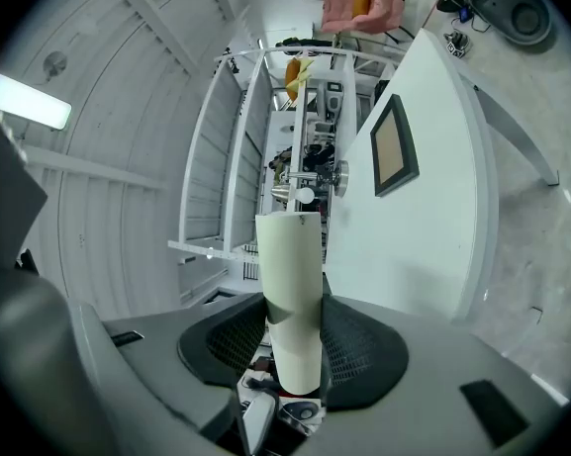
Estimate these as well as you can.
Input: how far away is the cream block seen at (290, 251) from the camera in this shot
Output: Around 0.09 metres.
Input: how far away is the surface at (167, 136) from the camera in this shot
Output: Around 1.47 metres.
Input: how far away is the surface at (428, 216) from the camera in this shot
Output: Around 0.13 metres.
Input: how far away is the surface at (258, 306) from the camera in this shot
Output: Around 0.10 metres.
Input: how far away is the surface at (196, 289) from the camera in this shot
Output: Around 4.70 metres.
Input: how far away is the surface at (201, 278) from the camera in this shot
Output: Around 5.08 metres.
